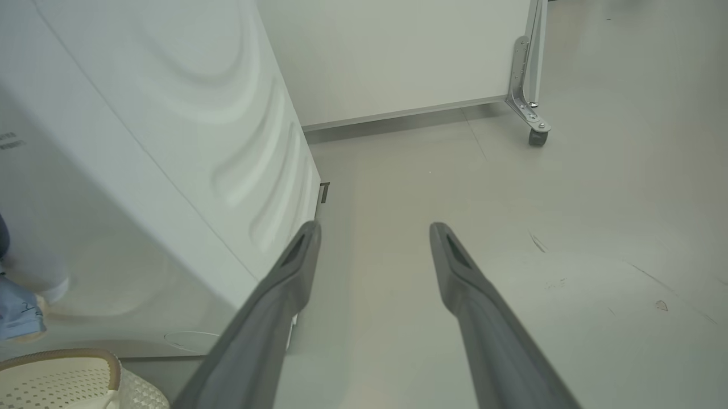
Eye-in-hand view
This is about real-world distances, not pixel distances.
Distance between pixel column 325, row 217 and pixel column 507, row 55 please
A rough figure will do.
609 mm
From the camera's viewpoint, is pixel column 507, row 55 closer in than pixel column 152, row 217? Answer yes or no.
no
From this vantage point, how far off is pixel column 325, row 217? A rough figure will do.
658 mm
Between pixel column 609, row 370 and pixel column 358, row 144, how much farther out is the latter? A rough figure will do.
521 mm
